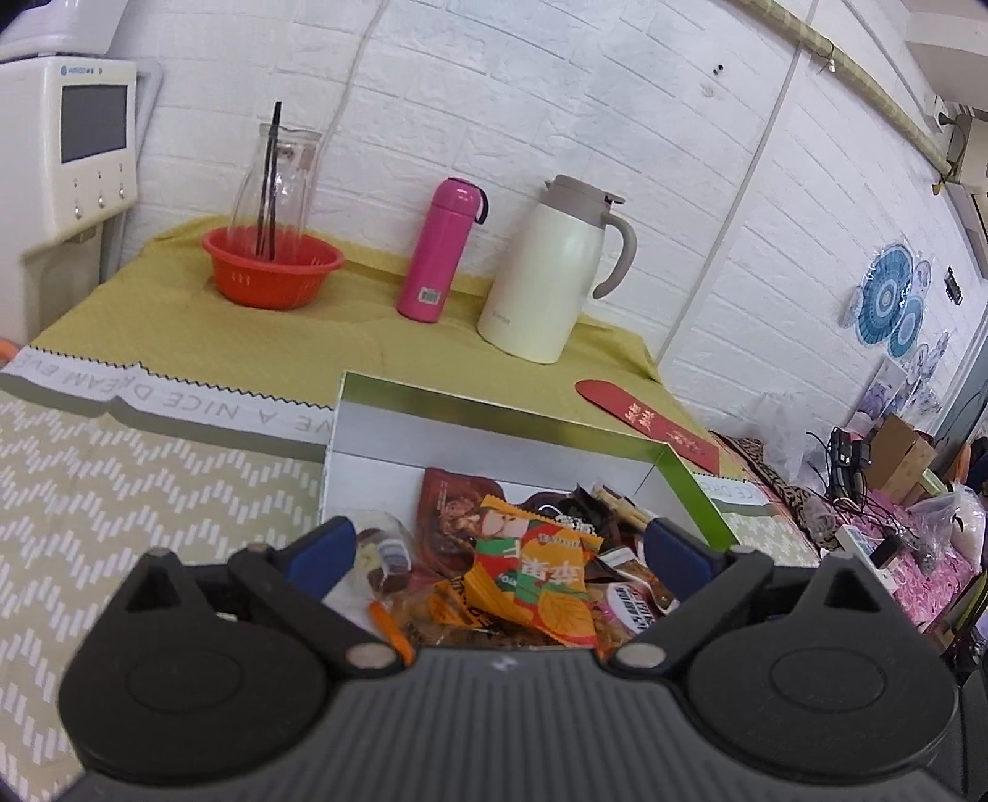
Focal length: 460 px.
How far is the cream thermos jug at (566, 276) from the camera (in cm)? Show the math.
Real size ≈ 14.5 cm
Endpoints: (510, 245), (603, 297)
Size in the image = √((603 − 510)² + (297 − 245)²) = 107 px
Distance from the camera = focal length × real size / size in the image = 460 × 14.5 / 107 = 62.3 cm
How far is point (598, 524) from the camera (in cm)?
32.5
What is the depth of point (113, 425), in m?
0.234
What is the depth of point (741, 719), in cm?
4.2
